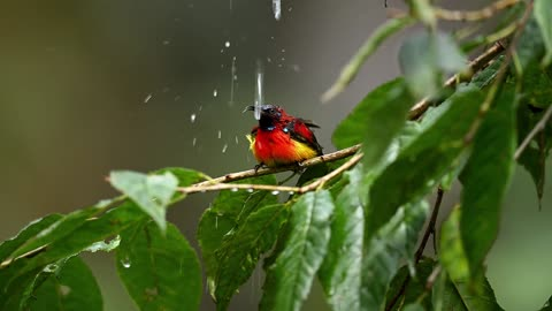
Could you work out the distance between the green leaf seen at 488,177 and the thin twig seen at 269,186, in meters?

~0.236 meters

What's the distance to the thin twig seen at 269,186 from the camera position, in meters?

~1.101 meters

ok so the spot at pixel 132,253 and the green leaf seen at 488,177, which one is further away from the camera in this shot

the spot at pixel 132,253

